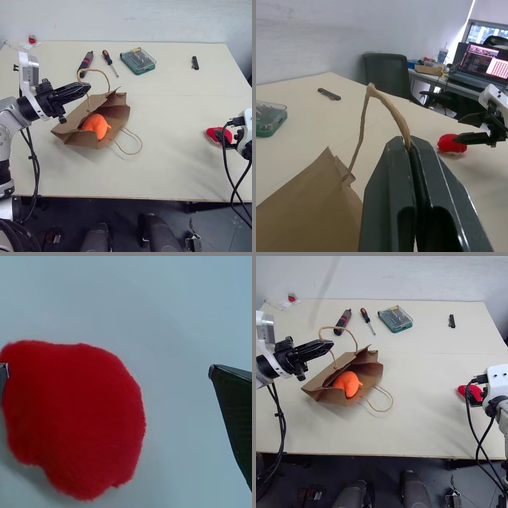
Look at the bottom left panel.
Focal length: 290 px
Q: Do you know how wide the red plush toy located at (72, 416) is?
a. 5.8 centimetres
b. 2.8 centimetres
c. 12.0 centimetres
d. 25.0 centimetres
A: a. 5.8 centimetres
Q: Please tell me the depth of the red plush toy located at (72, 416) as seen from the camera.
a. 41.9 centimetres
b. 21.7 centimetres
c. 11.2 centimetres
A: c. 11.2 centimetres
